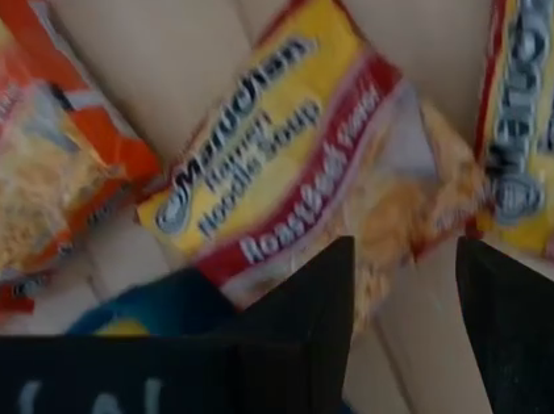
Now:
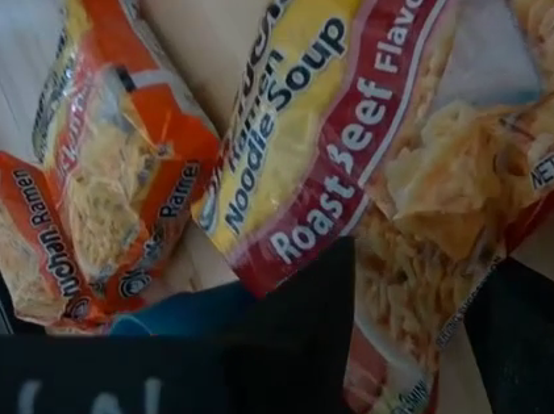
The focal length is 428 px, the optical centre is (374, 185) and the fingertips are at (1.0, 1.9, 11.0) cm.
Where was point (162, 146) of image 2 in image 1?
[112, 167]
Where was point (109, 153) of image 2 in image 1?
[42, 166]
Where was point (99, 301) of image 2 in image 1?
out of view
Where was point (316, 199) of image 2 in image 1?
[286, 219]
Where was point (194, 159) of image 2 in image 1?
[139, 178]
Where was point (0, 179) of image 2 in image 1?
out of view
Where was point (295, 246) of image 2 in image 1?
[261, 251]
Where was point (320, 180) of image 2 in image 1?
[292, 207]
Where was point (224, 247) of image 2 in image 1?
[190, 248]
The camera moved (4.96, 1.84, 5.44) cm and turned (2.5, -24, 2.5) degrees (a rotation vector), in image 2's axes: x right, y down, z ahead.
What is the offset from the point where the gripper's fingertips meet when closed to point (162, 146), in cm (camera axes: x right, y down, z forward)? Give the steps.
In image 1: (112, 167)
Lens distortion: small
Without the rotation = (112, 167) rotated by (-2.5, 24, -2.5) degrees = (318, 193)
Disparity in x = 318 − 162 = 156 px
Pixels from centre = 318 − 374 = -56 px
Depth = (focal length × move right − pixels from centre × move ahead) ÷ disparity = (428 × 4.96 − (-56) × 5.44) ÷ 156 = (2122.88 − (-304.64)) ÷ 156 = 2427.52 ÷ 156 = 15.6 cm
Right of the camera = (x − centre x) × depth ÷ focal length = (162 − 374) × 15.6 ÷ 428 = -7.7 cm
Down from the camera = (y − centre y) × depth ÷ focal length = (146 − 185) × 15.6 ÷ 428 = -1.4 cm
From the fingertips = (right, down, depth) − fingertips = (-7.7, -1.4, 15.6) − (1.0, 1.9, 11.0) = (-8.7, -3.3, 4.6) cm
Between the fingers? no
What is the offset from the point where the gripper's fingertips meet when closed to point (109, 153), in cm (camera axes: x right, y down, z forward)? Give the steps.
In image 1: (42, 166)
Lens distortion: small
Without the rotation = (42, 166) rotated by (-2.5, 24, -2.5) degrees = (269, 195)
Disparity in x = 269 − 109 = 160 px
Pixels from centre = 269 − 374 = -105 px
Depth = (focal length × move right − pixels from centre × move ahead) ÷ disparity = (428 × 4.96 − (-105) × 5.44) ÷ 160 = (2122.88 − (-571.2)) ÷ 160 = 2694.08 ÷ 160 = 16.8 cm
Right of the camera = (x − centre x) × depth ÷ focal length = (109 − 374) × 16.8 ÷ 428 = -10.4 cm
Down from the camera = (y − centre y) × depth ÷ focal length = (153 − 185) × 16.8 ÷ 428 = -1.3 cm
From the fingertips = (right, down, depth) − fingertips = (-10.4, -1.3, 16.8) − (1.0, 1.9, 11.0) = (-11.4, -3.2, 5.8) cm
Between the fingers? no
